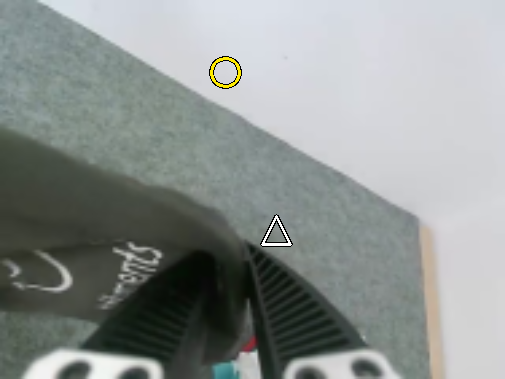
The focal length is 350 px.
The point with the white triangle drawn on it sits 49.1 cm from the camera.
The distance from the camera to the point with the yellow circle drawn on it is 50.3 cm.
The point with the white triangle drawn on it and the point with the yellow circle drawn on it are 23.3 cm apart.
